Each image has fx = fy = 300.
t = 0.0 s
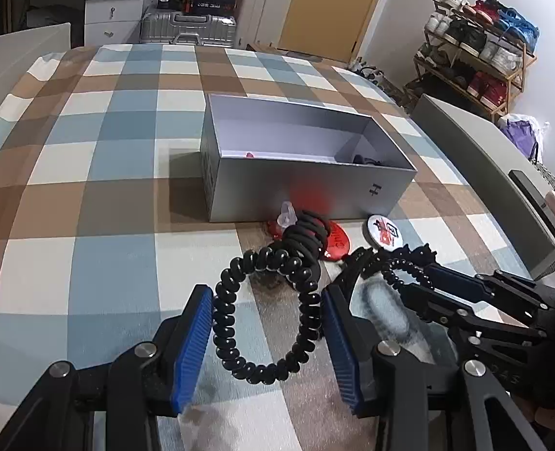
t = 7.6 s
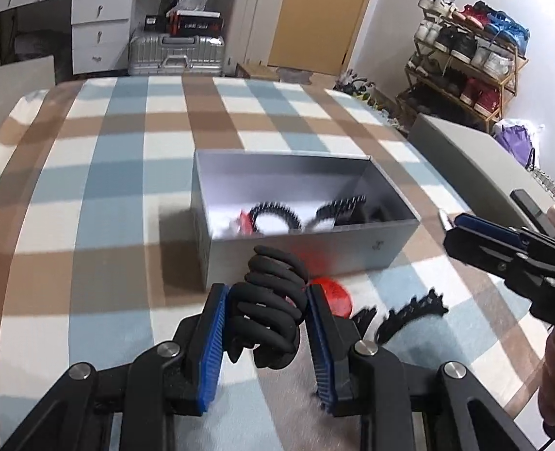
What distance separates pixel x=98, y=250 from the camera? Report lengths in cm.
21.5cm
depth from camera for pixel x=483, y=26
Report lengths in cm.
96.8cm
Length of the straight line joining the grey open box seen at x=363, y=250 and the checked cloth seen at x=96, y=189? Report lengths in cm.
26.0cm
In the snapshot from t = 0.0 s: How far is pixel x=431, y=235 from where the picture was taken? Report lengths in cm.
30.0cm
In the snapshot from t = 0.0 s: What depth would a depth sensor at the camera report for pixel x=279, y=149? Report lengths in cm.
31.2cm
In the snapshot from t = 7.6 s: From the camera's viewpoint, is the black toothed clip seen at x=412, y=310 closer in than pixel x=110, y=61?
yes
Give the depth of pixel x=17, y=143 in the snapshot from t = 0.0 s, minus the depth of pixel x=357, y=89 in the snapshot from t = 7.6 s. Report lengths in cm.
-172.5cm
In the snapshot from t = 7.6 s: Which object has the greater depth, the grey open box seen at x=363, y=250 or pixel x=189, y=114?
pixel x=189, y=114
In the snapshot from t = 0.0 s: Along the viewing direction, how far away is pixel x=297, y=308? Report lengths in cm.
20.3cm
